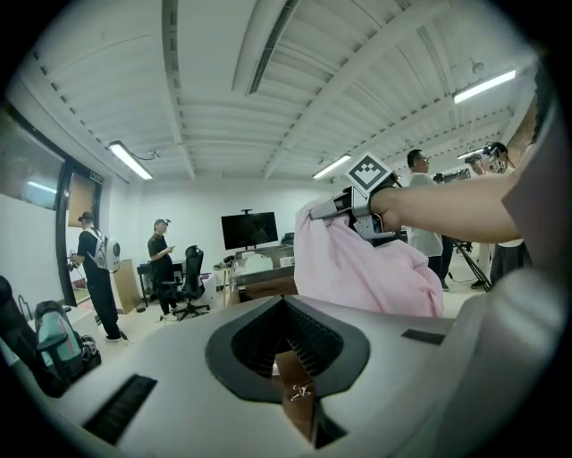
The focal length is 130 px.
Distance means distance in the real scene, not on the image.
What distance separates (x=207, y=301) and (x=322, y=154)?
394.4cm

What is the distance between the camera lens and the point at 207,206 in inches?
114.67

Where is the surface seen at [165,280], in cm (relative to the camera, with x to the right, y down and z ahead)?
(-174.4, 81.8, 154.4)

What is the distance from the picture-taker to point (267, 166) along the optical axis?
3.222 meters

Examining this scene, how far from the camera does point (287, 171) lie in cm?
368.2

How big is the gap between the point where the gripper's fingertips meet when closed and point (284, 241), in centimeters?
350.1

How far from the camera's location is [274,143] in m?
2.413

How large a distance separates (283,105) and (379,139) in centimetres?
210.8

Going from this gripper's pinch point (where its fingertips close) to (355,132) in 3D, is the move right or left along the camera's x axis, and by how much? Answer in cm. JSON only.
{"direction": "right", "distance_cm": 142.7}

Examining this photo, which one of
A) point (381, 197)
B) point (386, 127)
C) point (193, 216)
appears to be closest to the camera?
point (381, 197)

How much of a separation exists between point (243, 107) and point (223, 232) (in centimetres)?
220.2

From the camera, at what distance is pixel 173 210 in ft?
8.379

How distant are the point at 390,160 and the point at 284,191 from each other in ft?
10.979

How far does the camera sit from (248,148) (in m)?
2.442

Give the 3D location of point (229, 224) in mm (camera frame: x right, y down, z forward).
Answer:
(-1116, -32, 2683)

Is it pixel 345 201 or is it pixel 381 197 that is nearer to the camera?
pixel 381 197

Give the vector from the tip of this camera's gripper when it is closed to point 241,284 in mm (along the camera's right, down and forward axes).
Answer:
(-131, 125, 265)

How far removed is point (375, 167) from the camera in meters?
0.192

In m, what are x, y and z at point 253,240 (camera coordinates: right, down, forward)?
(-0.652, 0.321, 2.910)

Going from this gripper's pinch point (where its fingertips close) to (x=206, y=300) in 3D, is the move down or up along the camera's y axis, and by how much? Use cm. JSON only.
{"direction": "down", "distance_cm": 124.6}

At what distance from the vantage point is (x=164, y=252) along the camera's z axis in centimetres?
154.9

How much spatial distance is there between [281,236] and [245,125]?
2692 mm

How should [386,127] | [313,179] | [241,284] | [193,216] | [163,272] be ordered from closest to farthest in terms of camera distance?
[241,284]
[163,272]
[386,127]
[193,216]
[313,179]

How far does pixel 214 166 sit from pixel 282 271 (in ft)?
10.788

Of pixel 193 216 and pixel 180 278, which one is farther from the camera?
pixel 193 216

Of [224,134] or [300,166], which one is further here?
[300,166]

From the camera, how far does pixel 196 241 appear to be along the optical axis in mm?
2736
